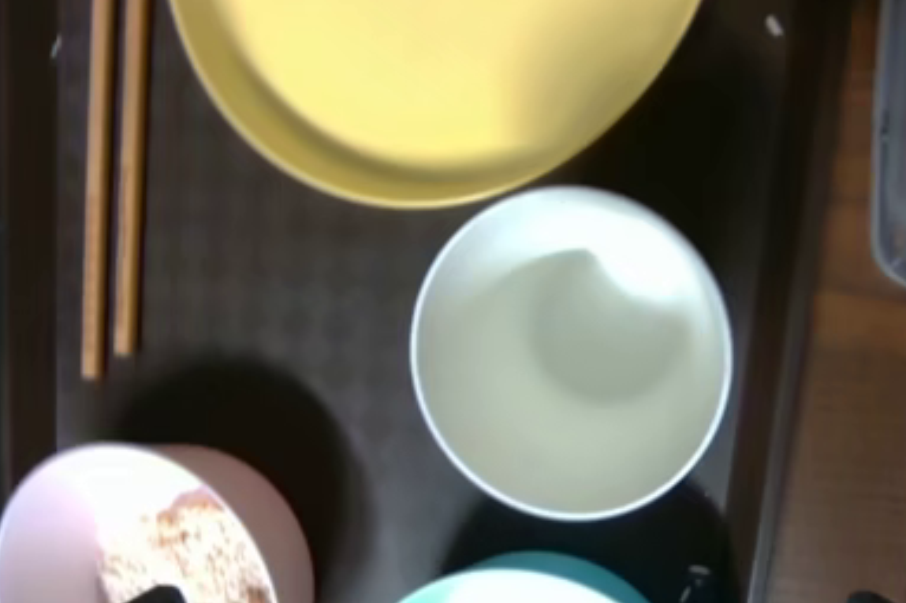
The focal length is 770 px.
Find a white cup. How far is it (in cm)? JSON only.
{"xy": [571, 334], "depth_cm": 26.1}
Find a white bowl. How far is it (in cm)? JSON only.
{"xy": [102, 483], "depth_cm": 29.0}
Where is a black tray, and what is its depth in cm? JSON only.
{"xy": [266, 379], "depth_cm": 29.2}
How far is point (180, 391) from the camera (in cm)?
30.2
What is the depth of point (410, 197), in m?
0.251
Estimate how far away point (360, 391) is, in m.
0.283
